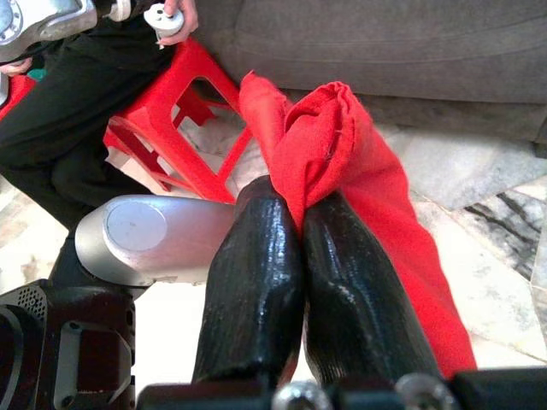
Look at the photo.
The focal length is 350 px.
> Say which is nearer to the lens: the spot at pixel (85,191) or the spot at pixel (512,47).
That would be the spot at pixel (512,47).
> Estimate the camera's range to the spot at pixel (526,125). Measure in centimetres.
Its depth is about 78.0 cm.
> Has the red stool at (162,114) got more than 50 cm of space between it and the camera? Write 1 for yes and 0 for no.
1
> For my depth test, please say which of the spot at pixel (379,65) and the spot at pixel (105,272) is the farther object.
Farther: the spot at pixel (379,65)
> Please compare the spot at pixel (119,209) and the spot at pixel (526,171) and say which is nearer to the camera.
The spot at pixel (119,209) is closer to the camera.
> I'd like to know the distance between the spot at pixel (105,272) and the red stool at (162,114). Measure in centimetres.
I get 60.5 cm.
